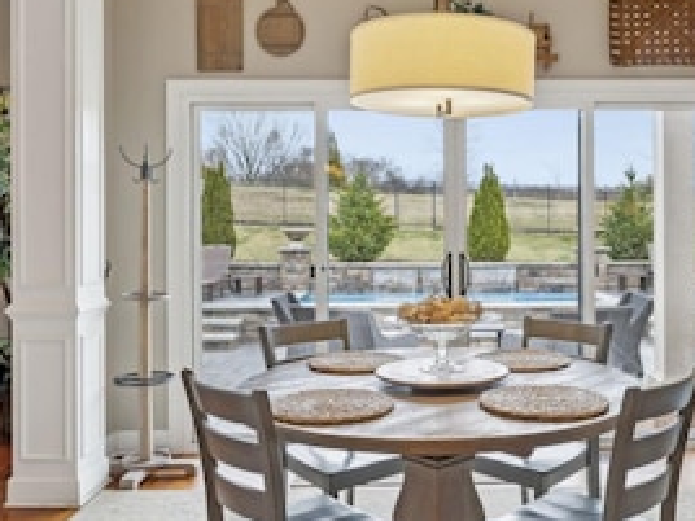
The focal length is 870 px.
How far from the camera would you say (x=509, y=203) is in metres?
4.69

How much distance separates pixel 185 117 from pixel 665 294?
9.14ft

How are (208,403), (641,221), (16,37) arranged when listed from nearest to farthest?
(208,403)
(16,37)
(641,221)

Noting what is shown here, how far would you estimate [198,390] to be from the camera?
2232 millimetres

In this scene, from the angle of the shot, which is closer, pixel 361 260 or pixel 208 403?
pixel 208 403

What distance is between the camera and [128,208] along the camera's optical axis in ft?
15.5

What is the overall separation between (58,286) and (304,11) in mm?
1901

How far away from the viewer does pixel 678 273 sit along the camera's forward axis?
468cm

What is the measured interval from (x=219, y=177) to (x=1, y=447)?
1905mm

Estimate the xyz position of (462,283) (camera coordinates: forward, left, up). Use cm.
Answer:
(473, -64, -12)

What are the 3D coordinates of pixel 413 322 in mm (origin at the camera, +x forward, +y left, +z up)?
(2587, -202, -182)

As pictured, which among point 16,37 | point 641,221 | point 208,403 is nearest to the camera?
point 208,403

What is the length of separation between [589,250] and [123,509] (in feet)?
8.68

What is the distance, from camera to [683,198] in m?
4.61

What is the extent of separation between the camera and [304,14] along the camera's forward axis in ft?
15.3

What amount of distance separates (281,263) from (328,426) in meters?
2.67

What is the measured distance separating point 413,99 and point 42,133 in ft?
6.48

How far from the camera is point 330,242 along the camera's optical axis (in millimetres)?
4813

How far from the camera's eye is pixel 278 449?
2.13 m

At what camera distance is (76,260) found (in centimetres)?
402

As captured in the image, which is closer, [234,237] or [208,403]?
[208,403]

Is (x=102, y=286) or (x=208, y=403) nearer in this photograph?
(x=208, y=403)

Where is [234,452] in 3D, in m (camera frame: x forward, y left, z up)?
(2.12, 0.26, -0.45)
